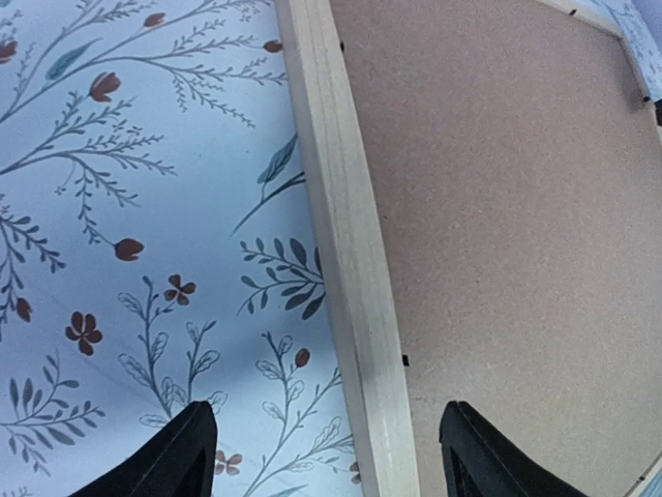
How far is it, along the gripper's heading, from the fingertips to the wood strip at column 345, row 220? Use a full sentence.
Measured along the approach axis, the fingertips are short of the wood strip at column 345, row 220 by 2.2 inches.
Are the gripper and the wood strip at column 345, row 220 aligned to within 0.9 inches?
No.
What's the depth of the brown rectangular backing board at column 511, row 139 in this frame? Use a full sentence.
From where the picture was taken, the brown rectangular backing board is about 6.5 inches away.
To point the jaws dead-on at the brown rectangular backing board, how much should they move horizontally and vertically in the gripper's own frame? Use a full sentence.
The end effector points straight at the brown rectangular backing board after shifting 3.8 inches to the right and 2.6 inches up.
